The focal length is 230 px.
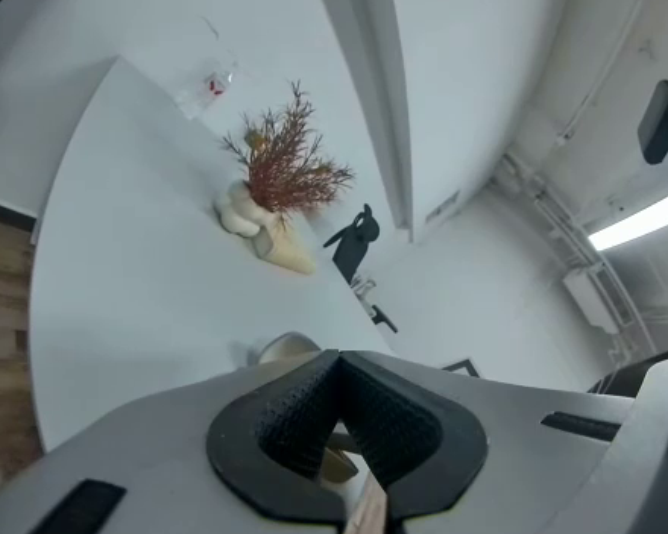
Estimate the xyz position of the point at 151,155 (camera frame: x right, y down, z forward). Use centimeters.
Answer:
(-32.2, -18.6, 30.9)

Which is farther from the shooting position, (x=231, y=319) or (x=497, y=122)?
(x=497, y=122)

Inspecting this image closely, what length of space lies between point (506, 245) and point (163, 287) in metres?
3.81

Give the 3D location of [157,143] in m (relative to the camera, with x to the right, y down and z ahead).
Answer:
(-0.346, -0.230, 0.341)

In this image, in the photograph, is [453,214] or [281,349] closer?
[281,349]

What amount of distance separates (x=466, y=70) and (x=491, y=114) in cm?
74.9

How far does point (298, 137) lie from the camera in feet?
1.17

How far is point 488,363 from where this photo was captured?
109.97 inches

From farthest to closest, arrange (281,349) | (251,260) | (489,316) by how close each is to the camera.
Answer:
1. (489,316)
2. (251,260)
3. (281,349)

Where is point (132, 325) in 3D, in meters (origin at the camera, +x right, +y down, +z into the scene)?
(-0.174, 0.056, 0.163)

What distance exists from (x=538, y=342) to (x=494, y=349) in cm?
67.2

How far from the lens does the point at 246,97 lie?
64.9cm

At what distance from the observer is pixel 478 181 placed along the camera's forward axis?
8.559ft

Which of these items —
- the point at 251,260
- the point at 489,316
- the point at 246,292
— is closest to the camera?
the point at 246,292

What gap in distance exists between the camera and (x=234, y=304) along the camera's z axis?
1.024 feet

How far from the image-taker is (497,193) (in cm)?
299.7

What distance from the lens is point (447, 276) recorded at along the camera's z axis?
3137 mm

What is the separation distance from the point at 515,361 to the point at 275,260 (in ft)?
12.11

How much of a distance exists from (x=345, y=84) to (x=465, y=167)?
1706 mm

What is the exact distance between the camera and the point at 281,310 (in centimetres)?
41.7

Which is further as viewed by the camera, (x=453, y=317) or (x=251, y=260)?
(x=453, y=317)

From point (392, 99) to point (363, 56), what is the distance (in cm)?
28.4

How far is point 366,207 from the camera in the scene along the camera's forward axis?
50.98 inches
